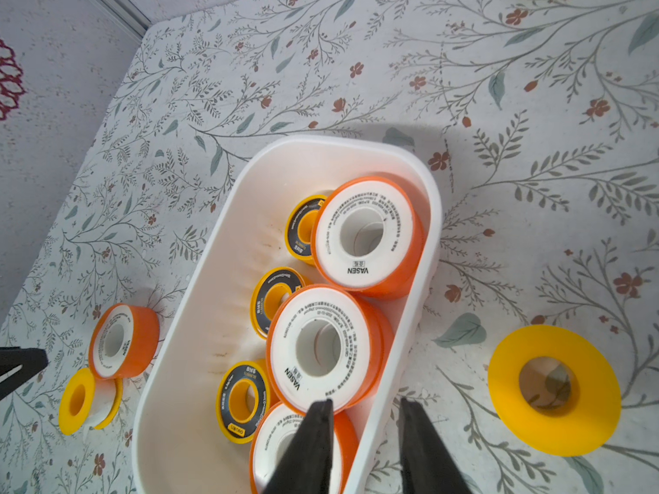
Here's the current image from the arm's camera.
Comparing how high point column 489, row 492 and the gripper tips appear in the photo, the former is lower.
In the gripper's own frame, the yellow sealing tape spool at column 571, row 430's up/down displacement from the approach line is 1.8 inches down.
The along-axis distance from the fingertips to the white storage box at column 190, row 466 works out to 2.3 inches.
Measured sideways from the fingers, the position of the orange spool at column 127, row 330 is 9.7 inches left.
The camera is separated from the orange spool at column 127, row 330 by 11.7 inches.
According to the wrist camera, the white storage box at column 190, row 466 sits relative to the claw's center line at 5.1 inches down.
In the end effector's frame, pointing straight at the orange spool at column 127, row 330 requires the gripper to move down.
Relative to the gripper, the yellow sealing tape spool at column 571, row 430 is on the right.
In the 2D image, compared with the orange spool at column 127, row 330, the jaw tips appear lower.
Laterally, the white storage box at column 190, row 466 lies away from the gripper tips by 4.8 inches left.
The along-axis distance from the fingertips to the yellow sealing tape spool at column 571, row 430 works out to 1.1 inches.
